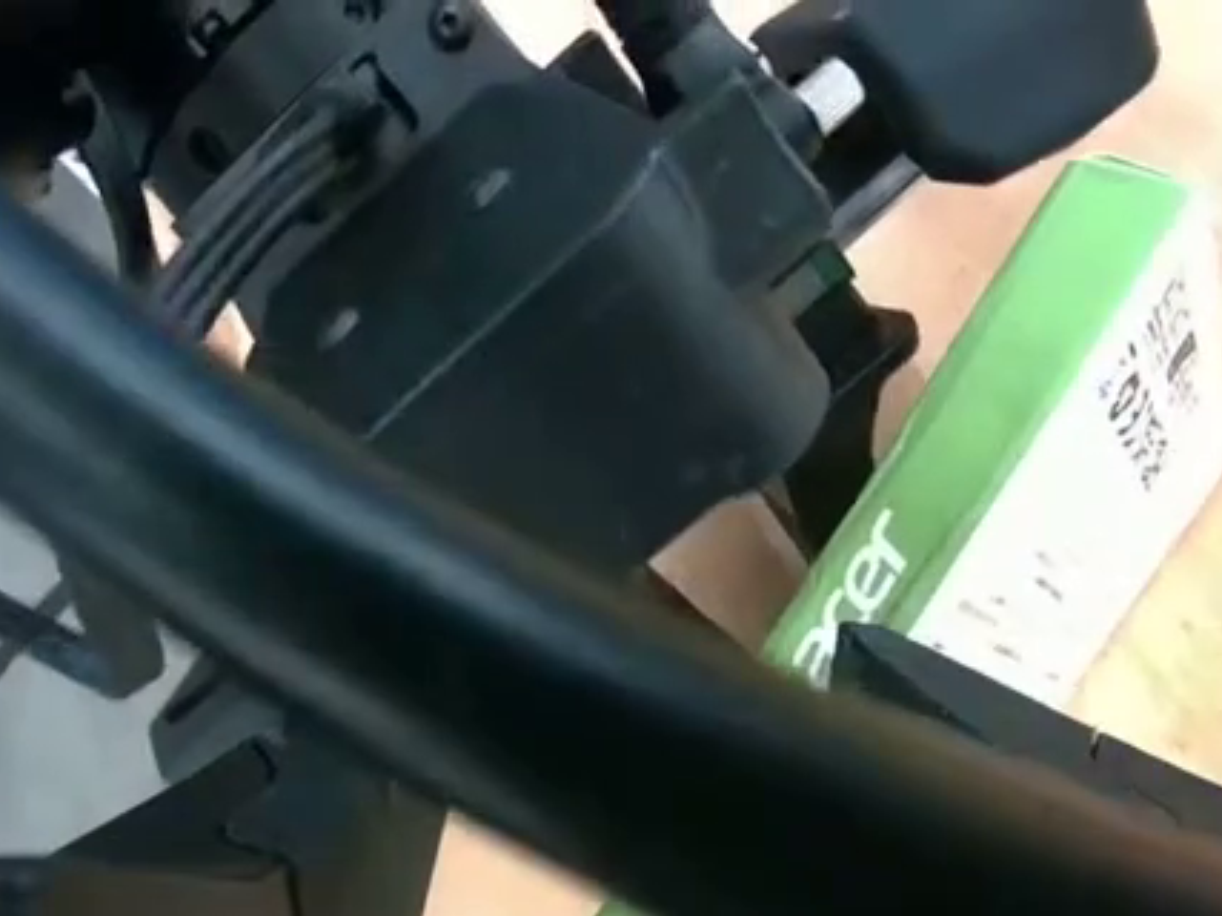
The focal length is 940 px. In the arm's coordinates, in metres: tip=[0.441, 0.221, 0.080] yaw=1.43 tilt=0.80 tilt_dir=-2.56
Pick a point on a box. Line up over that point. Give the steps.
Box: at (1043, 485)
Spot straight below the gripper: (882, 689)
Error right in the picture ≈ 0.038 m
Error up in the picture ≈ 0.024 m
Picture right, in the arm's axes = (cos(yaw), sin(yaw)) = (cos(1.43), sin(1.43)) = (0.140, 0.990)
Picture up, in the arm's axes = (-sin(yaw), cos(yaw)) = (-0.990, 0.140)
Move = error right × picture right + error up × picture up = 0.038 × (0.140, 0.990) + 0.024 × (-0.990, 0.140) = (-0.018, 0.041) m
Goal = tip + move = (0.441, 0.221) + (-0.018, 0.041) = (0.423, 0.262) m
Distance to move = √((-0.018)² + 0.041²) = 0.045 m
Lined up before the move (within 0.02 m)? 0.045 ≥ 0.02, so no
